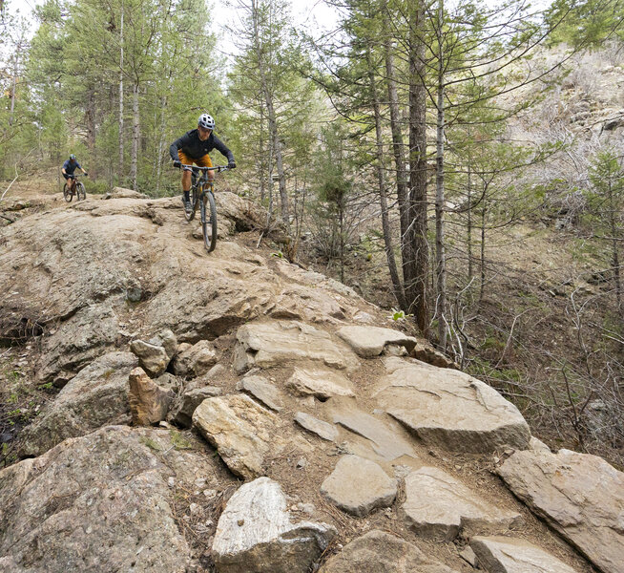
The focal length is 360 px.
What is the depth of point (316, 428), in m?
2.94
